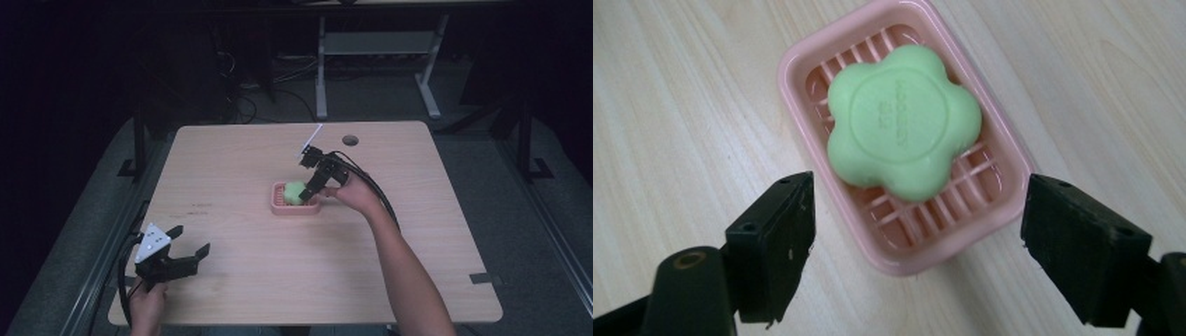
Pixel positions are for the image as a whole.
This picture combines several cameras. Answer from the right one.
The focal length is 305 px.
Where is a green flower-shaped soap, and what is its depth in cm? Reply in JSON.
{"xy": [904, 122], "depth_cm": 11.9}
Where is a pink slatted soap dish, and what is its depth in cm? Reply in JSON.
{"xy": [803, 66], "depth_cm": 15.0}
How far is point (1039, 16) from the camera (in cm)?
17.1
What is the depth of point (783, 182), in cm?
8.5
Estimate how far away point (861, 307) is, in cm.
16.2
